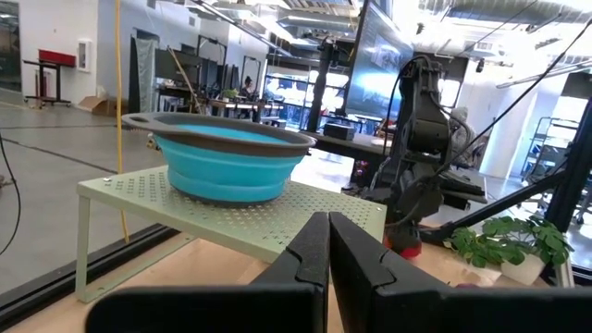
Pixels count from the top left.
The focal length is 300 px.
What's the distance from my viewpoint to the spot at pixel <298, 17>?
That's 491.1 centimetres.

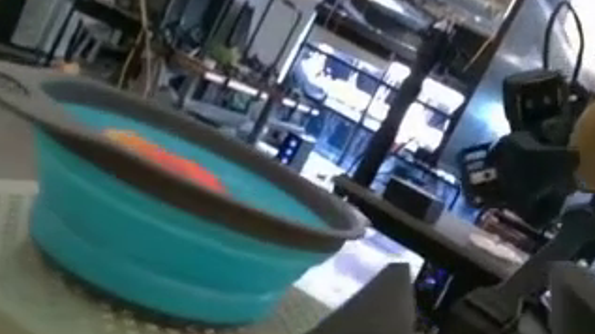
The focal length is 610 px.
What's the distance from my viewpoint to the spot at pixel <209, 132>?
That's 46.1 centimetres.

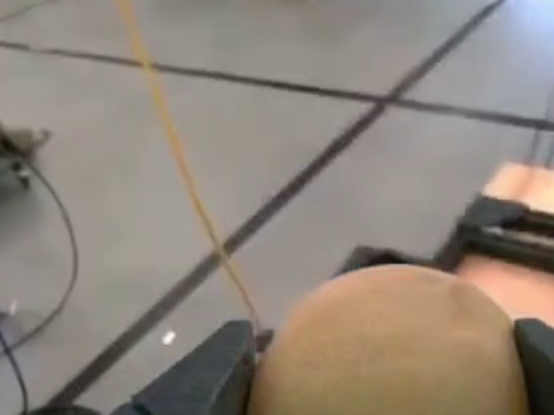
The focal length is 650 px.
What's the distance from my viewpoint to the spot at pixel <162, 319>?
That's 202.6 centimetres.

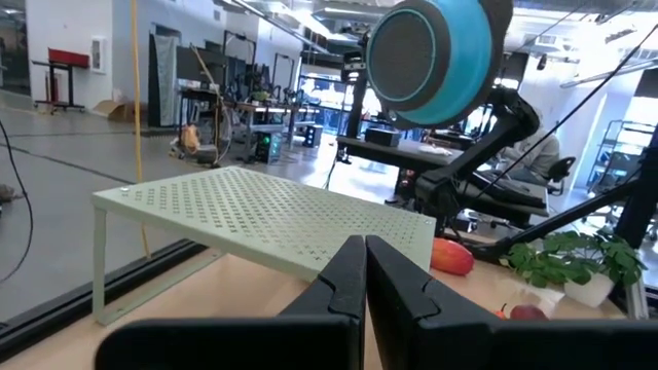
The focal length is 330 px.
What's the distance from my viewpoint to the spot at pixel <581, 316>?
That's 55.8 centimetres.

